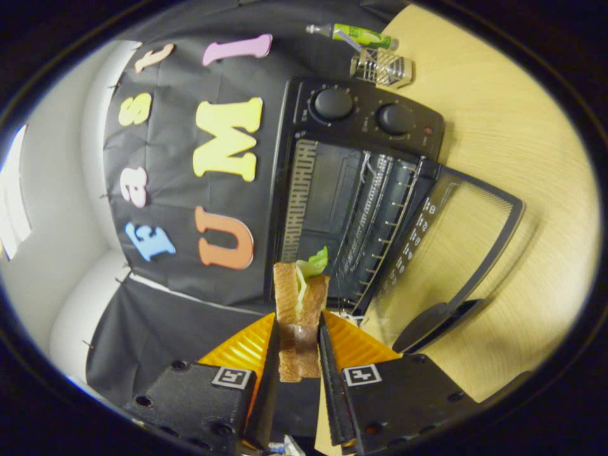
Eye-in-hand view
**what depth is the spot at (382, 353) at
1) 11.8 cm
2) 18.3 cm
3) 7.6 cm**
3)

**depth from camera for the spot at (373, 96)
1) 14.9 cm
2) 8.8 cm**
1)

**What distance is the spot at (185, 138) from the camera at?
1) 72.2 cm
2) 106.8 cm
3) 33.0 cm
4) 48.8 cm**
1)

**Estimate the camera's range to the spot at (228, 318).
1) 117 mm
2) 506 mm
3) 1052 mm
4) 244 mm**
3)

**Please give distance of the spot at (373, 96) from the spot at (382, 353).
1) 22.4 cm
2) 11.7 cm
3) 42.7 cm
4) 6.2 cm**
1)

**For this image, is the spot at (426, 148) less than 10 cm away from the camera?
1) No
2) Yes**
1)

